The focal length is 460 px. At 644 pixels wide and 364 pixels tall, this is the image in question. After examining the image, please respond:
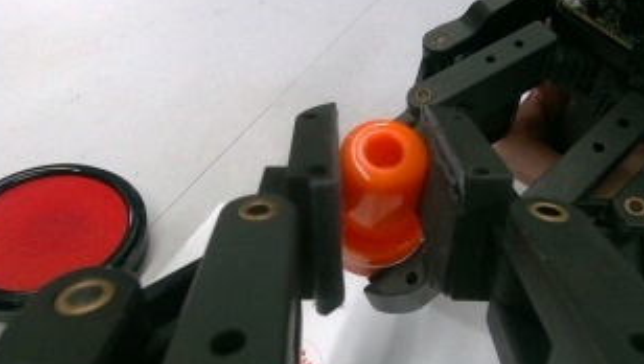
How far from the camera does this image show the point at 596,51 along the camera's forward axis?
0.127m

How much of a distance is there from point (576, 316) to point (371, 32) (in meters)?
0.324

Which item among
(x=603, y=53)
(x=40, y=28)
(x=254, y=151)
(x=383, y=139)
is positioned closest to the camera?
(x=383, y=139)

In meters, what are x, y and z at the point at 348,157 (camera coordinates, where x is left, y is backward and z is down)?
(-0.006, -0.098, -0.005)

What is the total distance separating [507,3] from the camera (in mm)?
141

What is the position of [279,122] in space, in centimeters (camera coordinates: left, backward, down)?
(2.4, -26.1, -3.4)

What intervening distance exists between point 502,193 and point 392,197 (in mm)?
24

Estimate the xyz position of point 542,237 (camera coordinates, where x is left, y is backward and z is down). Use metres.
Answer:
(-0.033, -0.067, 0.008)

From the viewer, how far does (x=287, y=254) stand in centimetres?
6.6

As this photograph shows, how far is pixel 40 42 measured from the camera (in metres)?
0.279

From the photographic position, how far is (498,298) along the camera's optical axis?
0.261 ft

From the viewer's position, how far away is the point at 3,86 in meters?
0.248

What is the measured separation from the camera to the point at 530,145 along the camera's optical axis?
0.572ft

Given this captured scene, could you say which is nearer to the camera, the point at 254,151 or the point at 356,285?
the point at 356,285

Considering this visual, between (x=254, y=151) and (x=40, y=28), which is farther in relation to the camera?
(x=40, y=28)

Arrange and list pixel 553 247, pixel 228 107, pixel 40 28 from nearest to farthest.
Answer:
1. pixel 553 247
2. pixel 228 107
3. pixel 40 28

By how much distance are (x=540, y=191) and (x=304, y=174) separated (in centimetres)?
6.4

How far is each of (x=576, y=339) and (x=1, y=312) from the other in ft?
0.574

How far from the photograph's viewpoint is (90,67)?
270 millimetres

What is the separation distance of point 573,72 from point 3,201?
213mm

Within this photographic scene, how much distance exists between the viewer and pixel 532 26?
0.447ft

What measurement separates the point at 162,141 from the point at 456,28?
158mm

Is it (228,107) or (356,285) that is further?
(228,107)
